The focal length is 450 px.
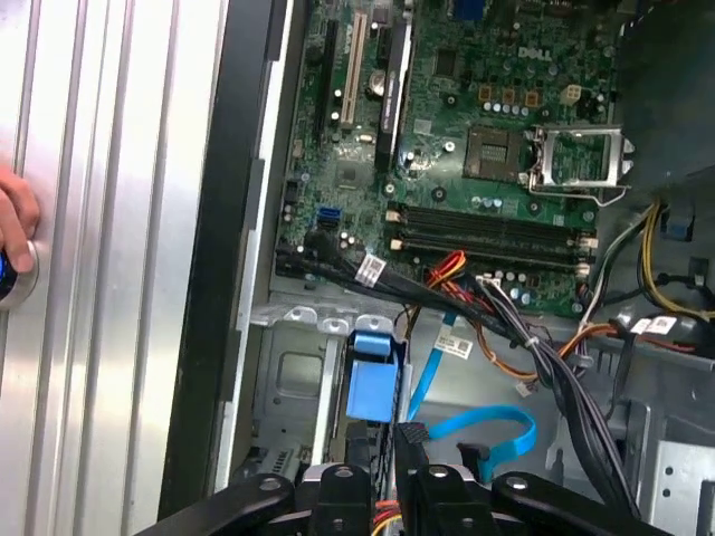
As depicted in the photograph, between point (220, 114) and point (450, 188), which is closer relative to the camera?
point (220, 114)

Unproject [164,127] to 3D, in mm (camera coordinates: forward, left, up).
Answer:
(369, 159, 121)

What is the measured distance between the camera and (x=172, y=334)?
367 millimetres

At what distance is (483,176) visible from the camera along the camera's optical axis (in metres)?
0.34

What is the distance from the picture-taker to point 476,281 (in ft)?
0.98

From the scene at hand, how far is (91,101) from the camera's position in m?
0.37

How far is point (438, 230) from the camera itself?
33.8 centimetres

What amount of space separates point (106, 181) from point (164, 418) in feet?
0.67

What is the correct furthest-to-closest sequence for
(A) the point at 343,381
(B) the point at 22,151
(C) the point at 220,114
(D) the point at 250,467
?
(B) the point at 22,151, (D) the point at 250,467, (A) the point at 343,381, (C) the point at 220,114

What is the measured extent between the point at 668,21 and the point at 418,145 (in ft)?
0.62

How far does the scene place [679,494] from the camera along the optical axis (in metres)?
0.20

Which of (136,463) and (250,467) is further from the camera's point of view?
(136,463)

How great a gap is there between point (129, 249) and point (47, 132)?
4.76 inches

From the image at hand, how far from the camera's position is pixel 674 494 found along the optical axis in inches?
7.83

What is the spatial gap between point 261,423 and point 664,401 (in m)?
0.28

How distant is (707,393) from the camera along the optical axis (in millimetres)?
218

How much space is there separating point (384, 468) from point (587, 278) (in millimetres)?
231

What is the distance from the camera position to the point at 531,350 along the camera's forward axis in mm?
277

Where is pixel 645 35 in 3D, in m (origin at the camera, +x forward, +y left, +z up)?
(0.328, -0.217, 0.178)

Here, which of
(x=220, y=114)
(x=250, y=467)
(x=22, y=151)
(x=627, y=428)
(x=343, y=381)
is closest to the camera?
(x=220, y=114)

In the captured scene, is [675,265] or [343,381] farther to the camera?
[675,265]

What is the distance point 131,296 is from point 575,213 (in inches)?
14.41

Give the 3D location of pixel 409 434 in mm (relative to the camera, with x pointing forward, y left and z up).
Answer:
(146, -18, -54)
